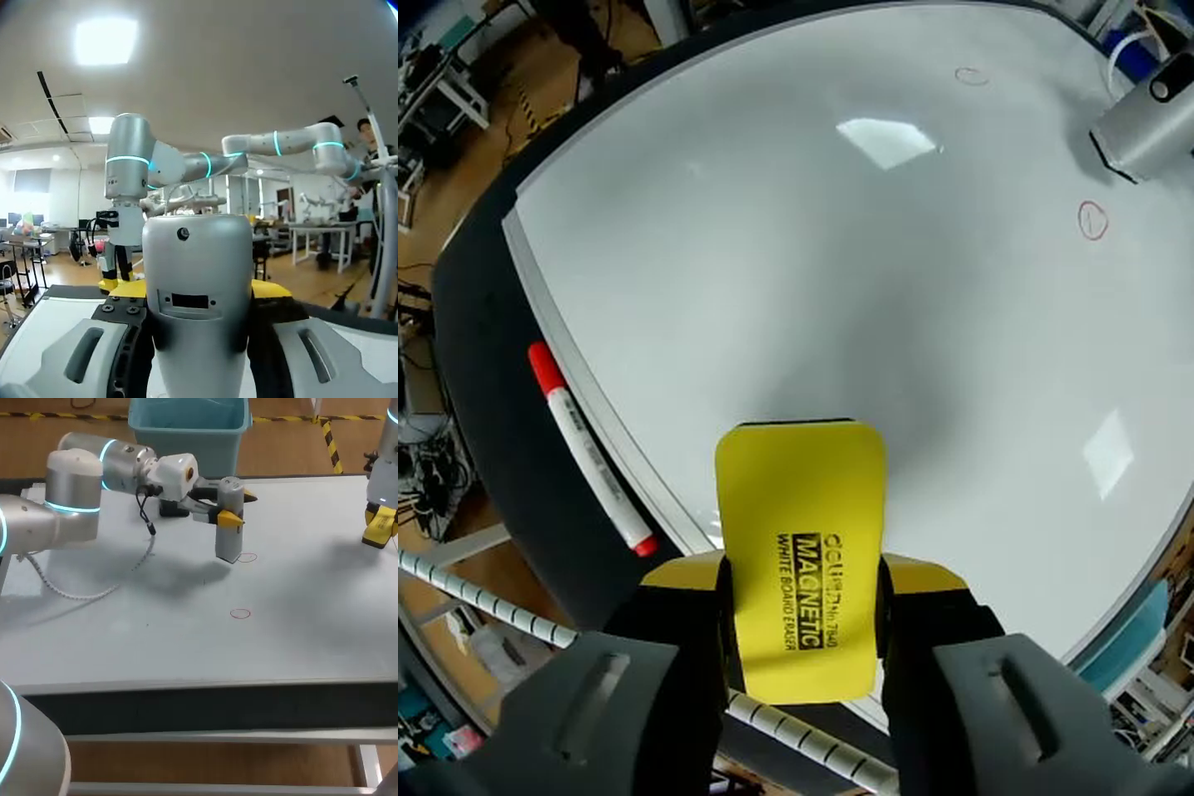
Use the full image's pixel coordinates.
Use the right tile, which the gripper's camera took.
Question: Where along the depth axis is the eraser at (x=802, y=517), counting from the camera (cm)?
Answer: I'd say 9.0 cm.

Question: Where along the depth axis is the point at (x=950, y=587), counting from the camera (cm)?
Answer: I'd say 7.5 cm.

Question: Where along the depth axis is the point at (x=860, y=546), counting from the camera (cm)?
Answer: I'd say 8.9 cm.

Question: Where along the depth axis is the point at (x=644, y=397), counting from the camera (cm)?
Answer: I'd say 17.2 cm.

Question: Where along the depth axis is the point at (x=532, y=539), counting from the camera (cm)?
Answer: I'd say 17.3 cm.

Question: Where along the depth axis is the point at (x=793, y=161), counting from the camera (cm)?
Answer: I'd say 17.4 cm.

